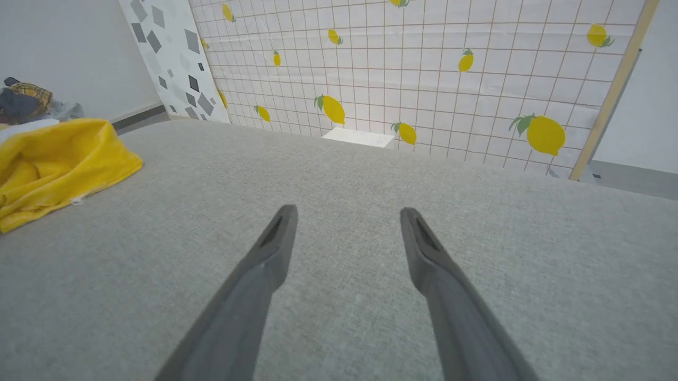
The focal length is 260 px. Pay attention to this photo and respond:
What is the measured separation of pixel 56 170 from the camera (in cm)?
23.6

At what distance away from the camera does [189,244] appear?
0.174 metres

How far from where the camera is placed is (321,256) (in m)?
0.155

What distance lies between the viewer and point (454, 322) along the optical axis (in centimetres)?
6.3

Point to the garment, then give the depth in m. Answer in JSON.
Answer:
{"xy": [59, 158], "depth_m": 0.243}

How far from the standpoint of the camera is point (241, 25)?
87.4cm

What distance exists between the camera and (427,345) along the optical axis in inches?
4.32

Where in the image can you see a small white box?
(360, 136)

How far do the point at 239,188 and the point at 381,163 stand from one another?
0.133 metres

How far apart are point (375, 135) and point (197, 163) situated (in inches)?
24.63

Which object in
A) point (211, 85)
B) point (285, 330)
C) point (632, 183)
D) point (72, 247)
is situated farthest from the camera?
point (211, 85)

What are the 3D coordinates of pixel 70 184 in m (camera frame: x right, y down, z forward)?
(-0.240, -0.005, 0.223)

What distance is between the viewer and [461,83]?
0.639 meters

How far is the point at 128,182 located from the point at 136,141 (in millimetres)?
165

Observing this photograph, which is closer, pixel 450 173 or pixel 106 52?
pixel 450 173

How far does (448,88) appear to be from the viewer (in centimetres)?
66.1

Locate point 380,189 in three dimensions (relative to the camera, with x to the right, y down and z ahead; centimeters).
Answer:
(3.4, -0.1, 21.2)

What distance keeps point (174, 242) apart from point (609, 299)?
25.0cm

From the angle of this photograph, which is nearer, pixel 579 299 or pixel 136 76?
pixel 579 299
